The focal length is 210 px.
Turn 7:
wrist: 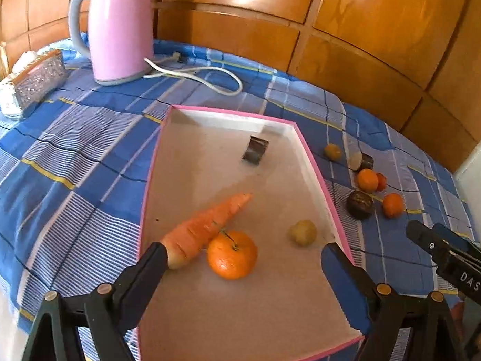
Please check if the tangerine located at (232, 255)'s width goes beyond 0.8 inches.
Yes
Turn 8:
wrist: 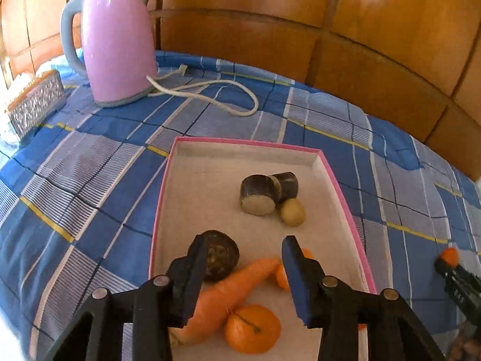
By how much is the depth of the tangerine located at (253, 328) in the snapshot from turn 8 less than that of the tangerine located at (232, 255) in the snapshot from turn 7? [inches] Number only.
1.4
